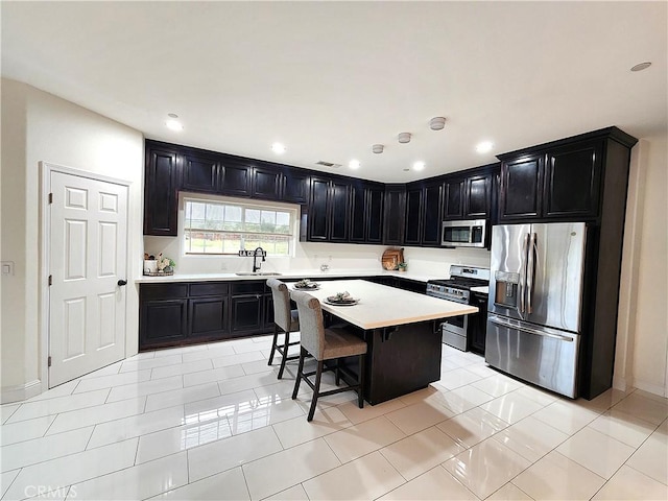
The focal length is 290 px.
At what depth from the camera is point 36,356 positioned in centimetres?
251

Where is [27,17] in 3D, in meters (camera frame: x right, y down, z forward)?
(-1.74, -1.32, 1.63)

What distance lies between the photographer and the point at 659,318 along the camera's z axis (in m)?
2.90

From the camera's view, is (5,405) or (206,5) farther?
(5,405)

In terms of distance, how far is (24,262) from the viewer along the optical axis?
95.3 inches

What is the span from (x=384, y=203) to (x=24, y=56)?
478cm

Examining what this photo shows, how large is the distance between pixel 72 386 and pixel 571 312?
4.77 metres

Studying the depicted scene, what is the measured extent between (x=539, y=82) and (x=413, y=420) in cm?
270

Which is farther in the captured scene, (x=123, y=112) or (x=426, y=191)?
(x=426, y=191)

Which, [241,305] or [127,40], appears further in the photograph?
[241,305]

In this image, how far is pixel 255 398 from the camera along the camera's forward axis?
2.60 m

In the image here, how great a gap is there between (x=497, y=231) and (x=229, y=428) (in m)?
3.36

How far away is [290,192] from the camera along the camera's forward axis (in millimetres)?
4637

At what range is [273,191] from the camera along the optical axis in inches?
177

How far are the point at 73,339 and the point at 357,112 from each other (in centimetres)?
347

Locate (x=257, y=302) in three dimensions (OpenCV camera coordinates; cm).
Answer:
(-112, 75, 418)

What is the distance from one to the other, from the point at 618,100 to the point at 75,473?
4.46 m

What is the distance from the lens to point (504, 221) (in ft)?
11.3

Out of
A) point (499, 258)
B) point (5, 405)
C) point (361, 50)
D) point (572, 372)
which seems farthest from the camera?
point (499, 258)

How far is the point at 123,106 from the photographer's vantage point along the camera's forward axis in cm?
270

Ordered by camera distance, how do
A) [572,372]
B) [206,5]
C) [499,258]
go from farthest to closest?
[499,258], [572,372], [206,5]

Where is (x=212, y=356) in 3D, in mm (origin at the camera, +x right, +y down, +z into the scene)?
(-1469, 1280, 3477)

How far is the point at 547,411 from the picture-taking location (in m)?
2.58
